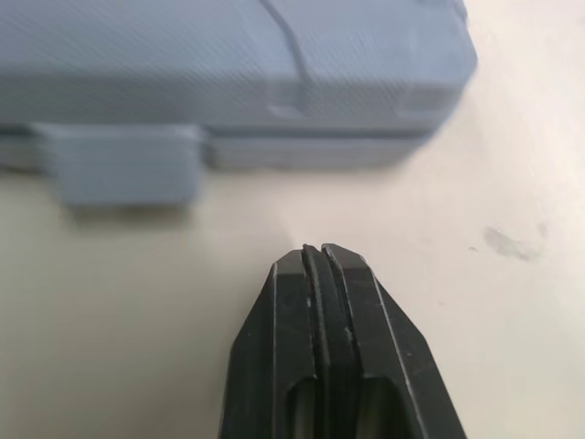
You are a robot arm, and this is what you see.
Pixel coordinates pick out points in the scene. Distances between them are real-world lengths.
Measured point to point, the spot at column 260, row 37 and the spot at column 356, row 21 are 24 millimeters apart.
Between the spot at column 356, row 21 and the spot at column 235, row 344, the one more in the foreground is the spot at column 235, row 344.
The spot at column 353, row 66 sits 86 millimeters from the camera.
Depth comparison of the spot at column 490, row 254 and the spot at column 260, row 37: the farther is the spot at column 490, row 254.
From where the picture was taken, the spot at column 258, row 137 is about 100 millimeters away.
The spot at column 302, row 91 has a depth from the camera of 86 millimeters.
